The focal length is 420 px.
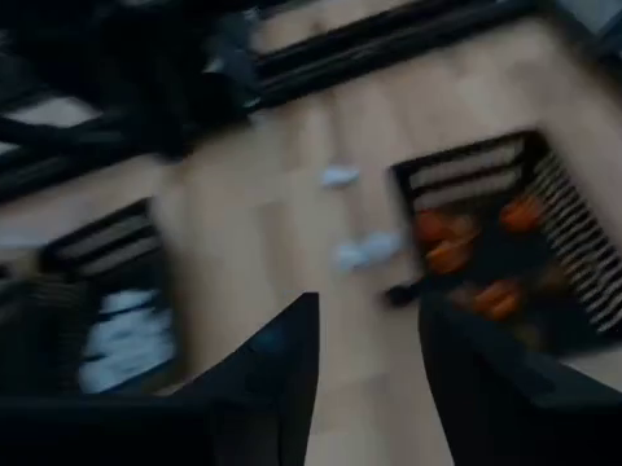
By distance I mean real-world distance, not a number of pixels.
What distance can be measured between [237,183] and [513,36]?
32.0cm

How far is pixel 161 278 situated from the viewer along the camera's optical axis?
0.364 metres

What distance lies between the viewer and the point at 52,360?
31.9 centimetres

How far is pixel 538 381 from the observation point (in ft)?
0.195

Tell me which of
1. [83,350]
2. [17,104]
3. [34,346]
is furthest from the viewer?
[17,104]

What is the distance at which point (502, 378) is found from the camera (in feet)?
0.209

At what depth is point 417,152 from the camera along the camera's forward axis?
0.374m

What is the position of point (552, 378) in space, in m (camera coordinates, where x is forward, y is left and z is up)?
(0.060, -0.035, -0.021)

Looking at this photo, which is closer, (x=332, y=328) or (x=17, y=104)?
(x=332, y=328)

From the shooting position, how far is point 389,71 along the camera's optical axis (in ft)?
1.456

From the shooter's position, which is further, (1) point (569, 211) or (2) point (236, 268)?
(2) point (236, 268)

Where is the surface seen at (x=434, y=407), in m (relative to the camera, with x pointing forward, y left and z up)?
(0.257, -0.077, -0.108)

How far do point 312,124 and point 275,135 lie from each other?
4.0 centimetres

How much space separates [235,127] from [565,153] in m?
0.318

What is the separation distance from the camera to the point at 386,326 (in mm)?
293

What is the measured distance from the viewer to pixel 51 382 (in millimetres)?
308

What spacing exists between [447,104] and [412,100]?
0.035 meters
